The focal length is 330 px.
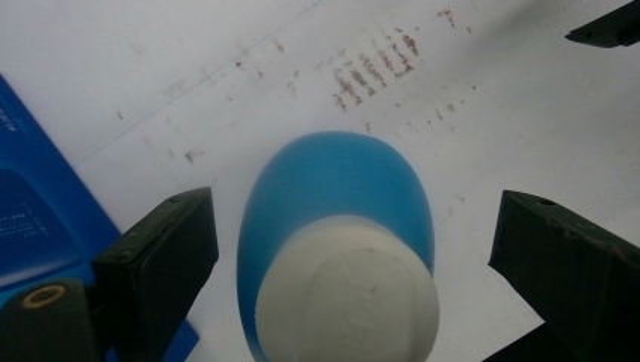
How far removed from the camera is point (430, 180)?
24.6 cm

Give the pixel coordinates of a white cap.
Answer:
[347, 294]

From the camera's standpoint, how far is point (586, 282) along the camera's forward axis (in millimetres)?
66

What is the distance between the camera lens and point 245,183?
0.794 feet

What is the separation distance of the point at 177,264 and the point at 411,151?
19.9 centimetres

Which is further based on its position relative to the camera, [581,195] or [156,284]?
[581,195]

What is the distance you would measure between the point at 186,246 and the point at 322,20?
0.669 ft

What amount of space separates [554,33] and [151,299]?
0.30 meters

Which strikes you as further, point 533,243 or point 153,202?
point 153,202

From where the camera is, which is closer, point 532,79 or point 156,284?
point 156,284

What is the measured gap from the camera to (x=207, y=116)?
237 mm

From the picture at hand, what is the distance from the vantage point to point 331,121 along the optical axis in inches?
9.44

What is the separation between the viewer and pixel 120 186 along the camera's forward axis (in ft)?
0.79

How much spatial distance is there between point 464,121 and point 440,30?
0.223ft

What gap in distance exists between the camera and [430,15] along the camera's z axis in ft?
0.77

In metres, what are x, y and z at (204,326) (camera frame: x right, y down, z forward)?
(-0.089, 0.112, 0.251)

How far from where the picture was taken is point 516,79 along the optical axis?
24.0 cm

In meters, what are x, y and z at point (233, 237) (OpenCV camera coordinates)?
(-0.065, 0.042, 0.245)
